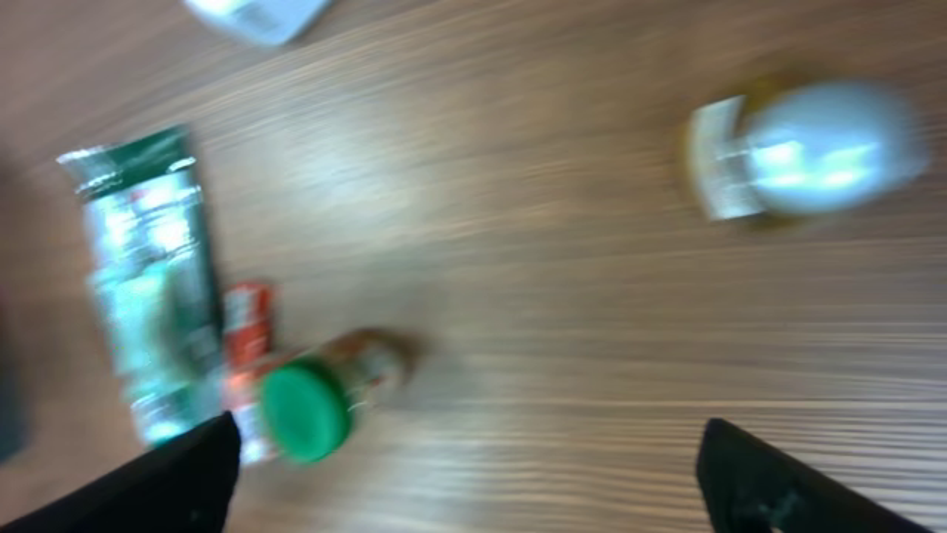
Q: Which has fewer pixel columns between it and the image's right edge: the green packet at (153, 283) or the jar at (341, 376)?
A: The jar.
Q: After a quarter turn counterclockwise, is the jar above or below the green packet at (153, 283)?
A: Above.
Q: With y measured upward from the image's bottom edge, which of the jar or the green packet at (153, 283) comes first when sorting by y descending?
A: The green packet.
